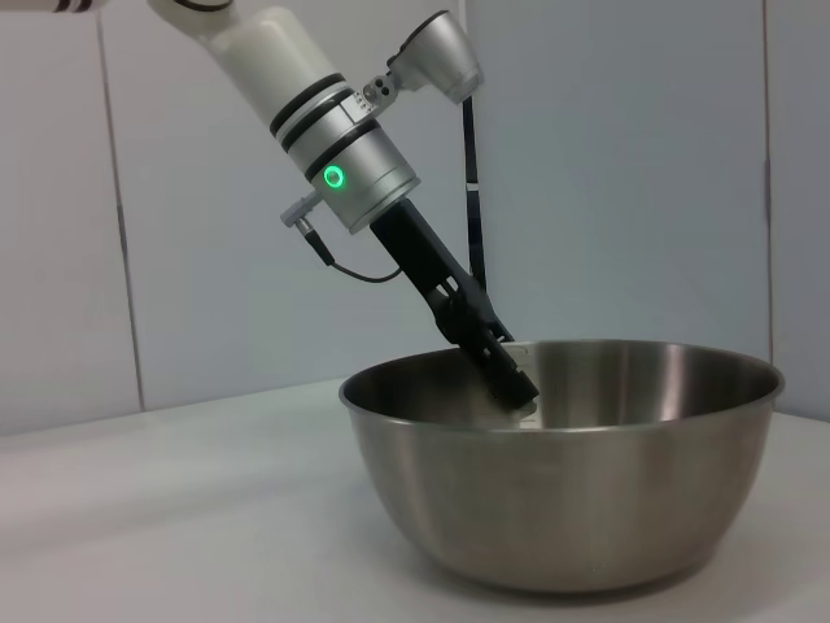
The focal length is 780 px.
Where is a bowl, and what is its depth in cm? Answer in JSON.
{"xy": [612, 486], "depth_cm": 31.9}
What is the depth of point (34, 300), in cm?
75.9
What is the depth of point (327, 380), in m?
0.922
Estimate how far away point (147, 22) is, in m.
0.777
